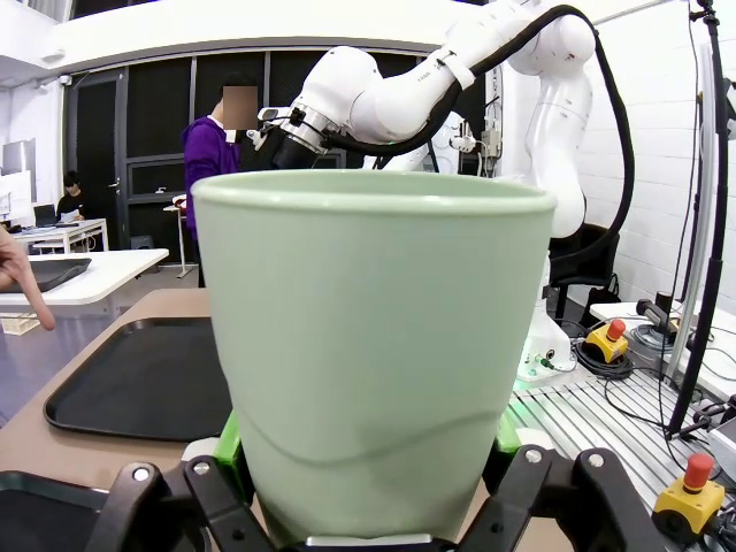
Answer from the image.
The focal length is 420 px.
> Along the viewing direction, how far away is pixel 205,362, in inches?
About 21.6 in.
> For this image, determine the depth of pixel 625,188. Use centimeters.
About 66.4 cm.
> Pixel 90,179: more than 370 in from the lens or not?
No.
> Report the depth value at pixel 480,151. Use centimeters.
About 478.7 cm.
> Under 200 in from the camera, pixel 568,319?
Yes.
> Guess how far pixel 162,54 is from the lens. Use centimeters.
About 390.5 cm.
